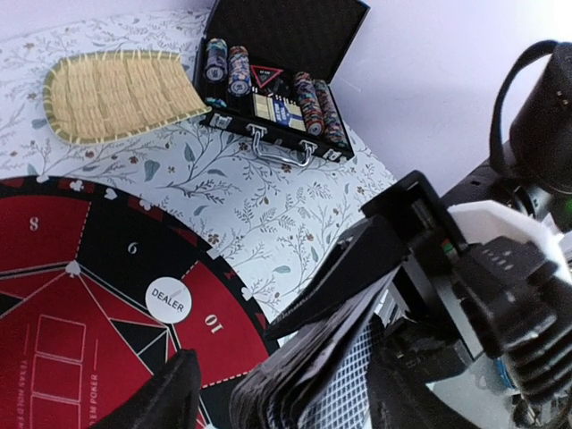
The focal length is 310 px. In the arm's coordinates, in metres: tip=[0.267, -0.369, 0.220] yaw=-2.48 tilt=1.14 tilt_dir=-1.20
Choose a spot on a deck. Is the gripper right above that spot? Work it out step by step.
Deck: at (335, 376)
Going straight down, the gripper lands at: (284, 364)
Offset right in the picture ≈ 0.020 m
Offset up in the picture ≈ -0.004 m
Picture right, in the arm's axes = (cos(yaw), sin(yaw)) = (cos(-2.48), sin(-2.48)) = (-0.789, -0.614)
Picture up, in the arm's axes = (-sin(yaw), cos(yaw)) = (0.614, -0.789)
Move = offset right * picture right + offset up * picture up = 0.020 * (-0.789, -0.614) + (-0.004) * (0.614, -0.789) = (-0.018, -0.009) m
New position = tip + move = (0.267, -0.369) + (-0.018, -0.009) = (0.249, -0.378) m
Distance to move = sqrt((-0.018)^2 + (-0.009)^2) = 0.02012 m
Lined up (within 0.02 m)? 0.02012 >= 0.02, so no
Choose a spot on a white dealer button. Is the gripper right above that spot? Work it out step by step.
White dealer button: at (168, 301)
Going straight down, the gripper lands at: (284, 364)
Offset right in the picture ≈ -0.006 m
Offset up in the picture ≈ 0.075 m
Picture right, in the arm's axes = (cos(yaw), sin(yaw)) = (cos(-2.48), sin(-2.48)) = (-0.789, -0.614)
Picture up, in the arm's axes = (-sin(yaw), cos(yaw)) = (0.614, -0.789)
Move = offset right * picture right + offset up * picture up = -0.006 * (-0.789, -0.614) + 0.075 * (0.614, -0.789) = (0.051, -0.055) m
New position = tip + move = (0.267, -0.369) + (0.051, -0.055) = (0.318, -0.424) m
Distance to move = sqrt(0.051^2 + (-0.055)^2) = 0.075 m
Lined up (within 0.02 m)? 0.075 >= 0.02, so no
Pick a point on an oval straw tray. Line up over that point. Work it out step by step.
Oval straw tray: at (117, 94)
Going straight down, the gripper lands at: (284, 364)
Offset right in the picture ≈ -0.143 m
Offset up in the picture ≈ 0.318 m
Picture right, in the arm's axes = (cos(yaw), sin(yaw)) = (cos(-2.48), sin(-2.48)) = (-0.789, -0.614)
Picture up, in the arm's axes = (-sin(yaw), cos(yaw)) = (0.614, -0.789)
Move = offset right * picture right + offset up * picture up = -0.143 * (-0.789, -0.614) + 0.318 * (0.614, -0.789) = (0.308, -0.163) m
New position = tip + move = (0.267, -0.369) + (0.308, -0.163) = (0.575, -0.532) m
Distance to move = sqrt(0.308^2 + (-0.163)^2) = 0.348 m
Lined up before moving (within 0.02 m)? 0.348 >= 0.02, so no
